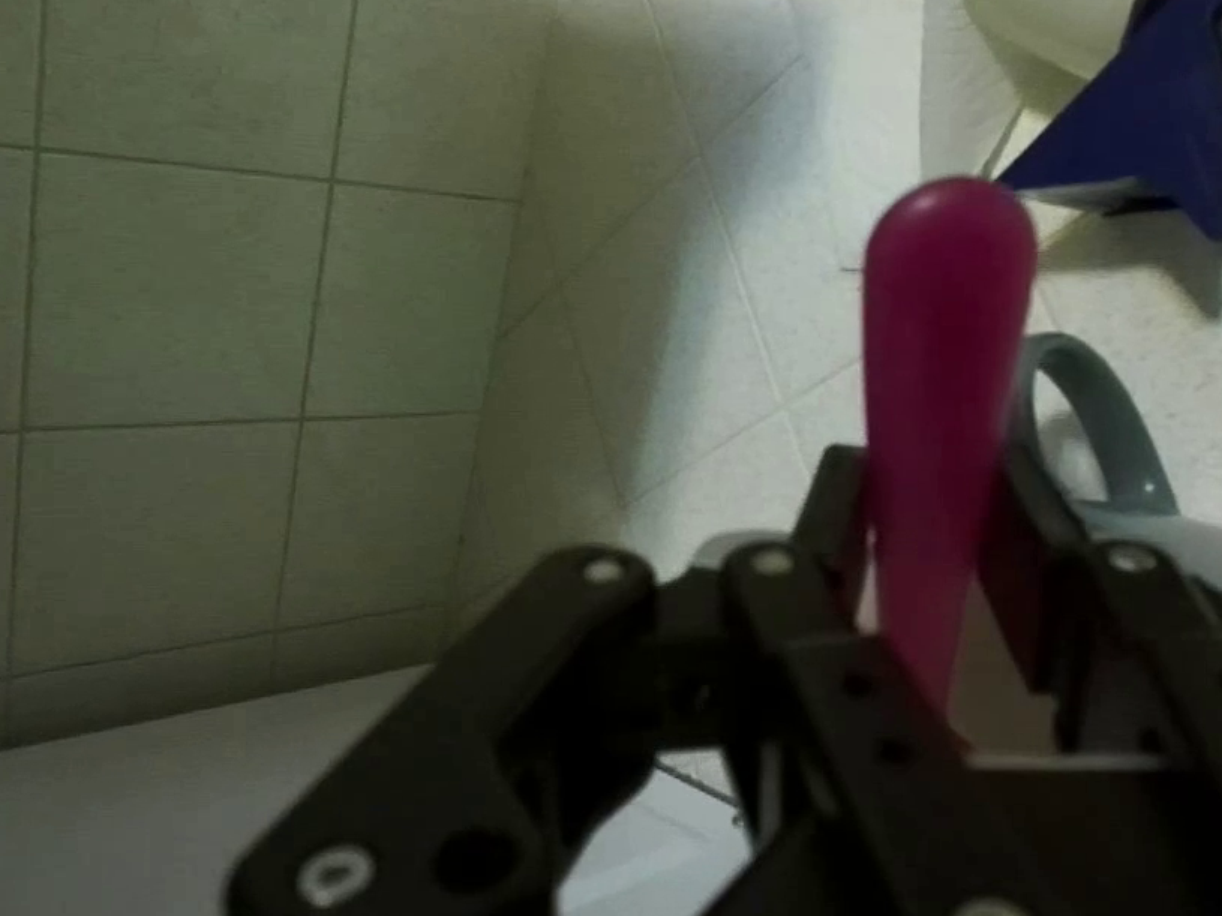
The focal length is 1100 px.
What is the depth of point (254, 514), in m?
0.50
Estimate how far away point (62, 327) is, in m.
0.42
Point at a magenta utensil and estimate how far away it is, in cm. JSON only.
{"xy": [951, 245], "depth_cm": 12.9}
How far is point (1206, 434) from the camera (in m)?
0.29
